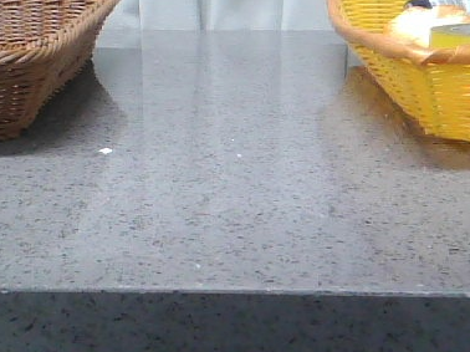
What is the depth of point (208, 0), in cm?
83.9
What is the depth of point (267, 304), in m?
0.252
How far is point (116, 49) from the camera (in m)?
0.846
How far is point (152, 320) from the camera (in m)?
0.257
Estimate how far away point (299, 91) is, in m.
0.864
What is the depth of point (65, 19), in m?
0.662
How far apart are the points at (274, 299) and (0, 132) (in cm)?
24.2
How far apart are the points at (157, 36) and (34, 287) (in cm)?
64.5
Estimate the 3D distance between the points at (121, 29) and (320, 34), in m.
0.272
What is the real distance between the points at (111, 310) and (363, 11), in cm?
53.3
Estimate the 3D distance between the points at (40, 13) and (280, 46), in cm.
33.9
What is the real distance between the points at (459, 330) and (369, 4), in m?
0.505
